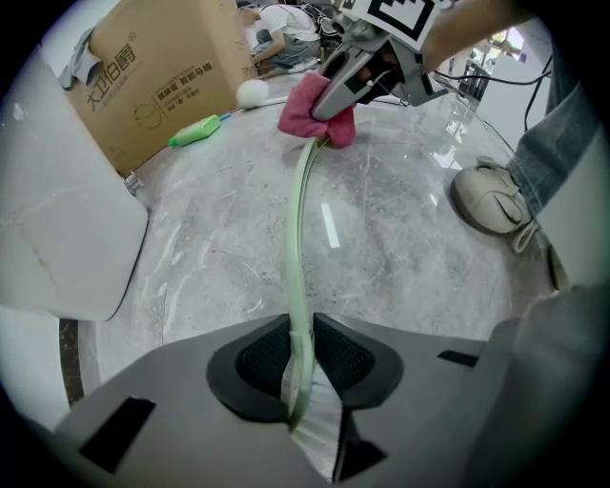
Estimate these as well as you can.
> Is the separation between point [212, 289] and the camera under 7 centimetres?
no
> Looking from the camera, how much further away is point [271, 129] than point [220, 274] in centimetres?
11.4
> the depth at point [322, 311] in centimetres?
11.0
> From this vantage point, how far off is point [193, 195] in centimetres?
19.8
> Work out whether point [311, 344] or point [205, 246] is the more distant one.
point [205, 246]
> Distance from point [311, 344] to point [271, 129] in centimetres?
35.9
